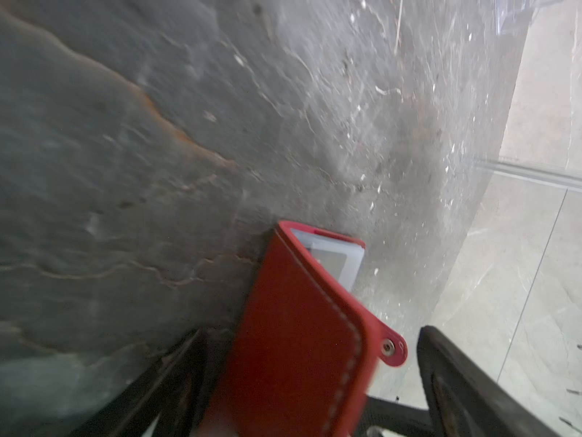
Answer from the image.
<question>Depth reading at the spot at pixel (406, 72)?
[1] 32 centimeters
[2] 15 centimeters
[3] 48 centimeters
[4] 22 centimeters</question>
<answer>[2]</answer>
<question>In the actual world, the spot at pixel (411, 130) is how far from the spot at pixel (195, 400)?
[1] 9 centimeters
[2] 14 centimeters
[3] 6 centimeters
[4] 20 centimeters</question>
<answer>[4]</answer>
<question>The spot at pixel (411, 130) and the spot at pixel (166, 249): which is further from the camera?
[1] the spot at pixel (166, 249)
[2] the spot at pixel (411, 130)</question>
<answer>[2]</answer>
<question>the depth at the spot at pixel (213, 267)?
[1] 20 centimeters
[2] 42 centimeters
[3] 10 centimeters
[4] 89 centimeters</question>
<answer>[3]</answer>
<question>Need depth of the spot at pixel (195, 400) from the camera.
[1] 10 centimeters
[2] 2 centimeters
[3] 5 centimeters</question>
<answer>[1]</answer>
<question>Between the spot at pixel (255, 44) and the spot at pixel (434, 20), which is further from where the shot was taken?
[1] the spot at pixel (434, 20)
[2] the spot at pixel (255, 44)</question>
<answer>[1]</answer>
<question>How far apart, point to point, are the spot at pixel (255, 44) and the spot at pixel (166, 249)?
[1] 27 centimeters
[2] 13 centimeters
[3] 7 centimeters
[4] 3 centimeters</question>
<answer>[3]</answer>
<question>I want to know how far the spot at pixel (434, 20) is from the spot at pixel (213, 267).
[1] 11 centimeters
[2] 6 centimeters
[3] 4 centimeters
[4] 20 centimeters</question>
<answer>[4]</answer>
